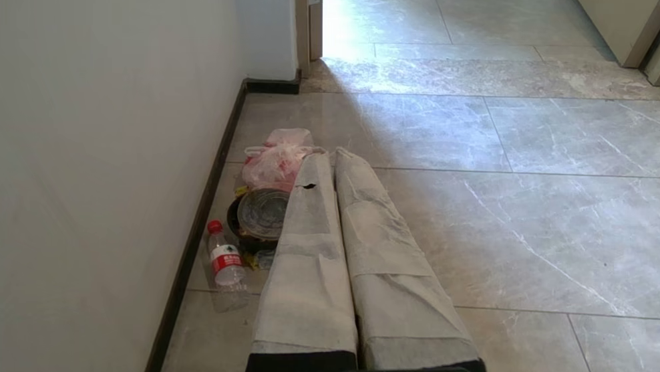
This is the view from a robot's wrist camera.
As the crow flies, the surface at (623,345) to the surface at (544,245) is 238 mm.
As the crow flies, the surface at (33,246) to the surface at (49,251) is 29 mm.
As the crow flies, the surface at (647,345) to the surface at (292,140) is 827 mm.
